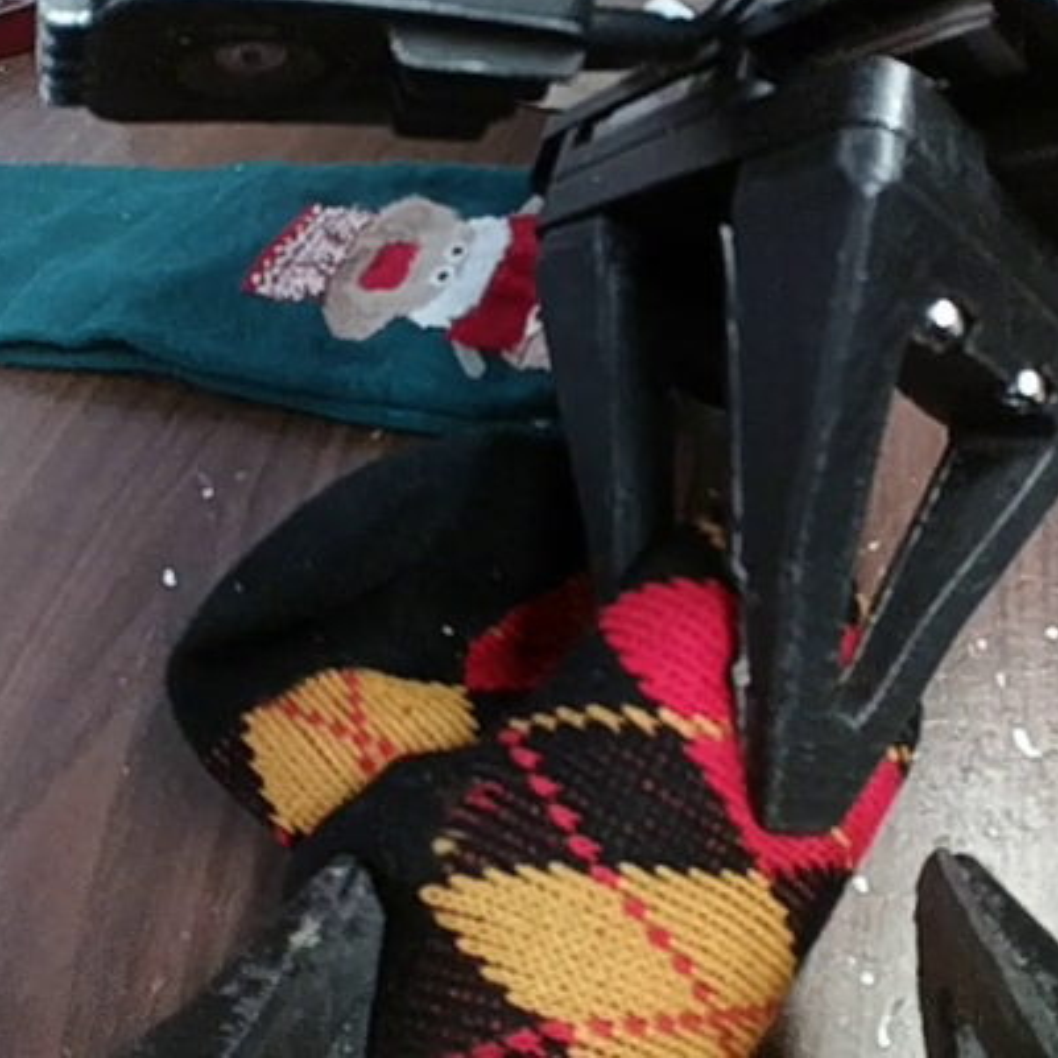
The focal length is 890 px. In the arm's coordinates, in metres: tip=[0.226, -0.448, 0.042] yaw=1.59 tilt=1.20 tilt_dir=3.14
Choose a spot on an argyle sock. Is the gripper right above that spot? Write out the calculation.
Argyle sock: pixel (523, 766)
Going straight down, the gripper lands at: (652, 903)
Offset right in the picture ≈ -0.015 m
Offset up in the picture ≈ 0.011 m
Picture right, in the arm's axes = (cos(yaw), sin(yaw)) = (cos(1.59), sin(1.59)) = (-0.019, 1.000)
Picture up, in the arm's axes = (-sin(yaw), cos(yaw)) = (-1.000, -0.019)
Move = offset right × picture right + offset up × picture up = -0.015 × (-0.019, 1.000) + 0.011 × (-1.000, -0.019) = (-0.011, -0.015) m
Target = tip + move = (0.226, -0.448) + (-0.011, -0.015) = (0.215, -0.463) m
Distance to move = √((-0.011)² + (-0.015)²) = 0.019 m
Lined up (within 0.02 m)? 0.019 < 0.02, so yes
